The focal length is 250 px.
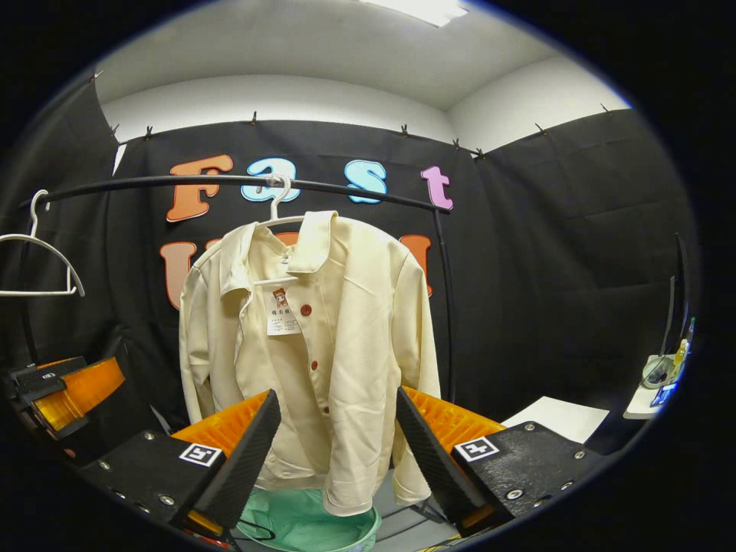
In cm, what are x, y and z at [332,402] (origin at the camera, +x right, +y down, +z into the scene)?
(-4.1, 18.5, 27.6)

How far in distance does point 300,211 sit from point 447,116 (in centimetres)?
279.9

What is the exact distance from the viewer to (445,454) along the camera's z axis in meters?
0.072

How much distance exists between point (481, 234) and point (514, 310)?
1.793ft

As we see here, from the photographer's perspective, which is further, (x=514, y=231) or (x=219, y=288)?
(x=514, y=231)

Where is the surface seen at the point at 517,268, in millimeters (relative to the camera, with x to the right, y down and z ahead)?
(918, -55, 1288)

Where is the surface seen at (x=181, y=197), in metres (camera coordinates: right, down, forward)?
(-0.733, -0.374, 0.725)

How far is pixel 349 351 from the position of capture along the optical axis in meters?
0.285

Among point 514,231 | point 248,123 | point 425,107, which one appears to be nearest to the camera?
point 248,123

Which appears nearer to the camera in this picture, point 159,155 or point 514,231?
point 159,155

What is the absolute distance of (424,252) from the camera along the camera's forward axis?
43.40 inches

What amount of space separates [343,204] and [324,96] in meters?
1.806

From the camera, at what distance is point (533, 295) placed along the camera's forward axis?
1.183 m

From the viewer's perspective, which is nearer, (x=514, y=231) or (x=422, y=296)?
(x=422, y=296)

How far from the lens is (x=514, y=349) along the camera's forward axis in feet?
4.031

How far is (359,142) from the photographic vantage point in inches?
42.83

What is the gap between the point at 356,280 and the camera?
308 millimetres

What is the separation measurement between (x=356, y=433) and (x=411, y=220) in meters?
1.032

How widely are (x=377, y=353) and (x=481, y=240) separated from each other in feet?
4.188

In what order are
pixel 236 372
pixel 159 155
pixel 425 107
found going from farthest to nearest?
pixel 425 107 > pixel 159 155 > pixel 236 372

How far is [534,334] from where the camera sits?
1.140 metres

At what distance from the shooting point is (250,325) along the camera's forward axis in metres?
0.306

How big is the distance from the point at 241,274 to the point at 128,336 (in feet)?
2.855
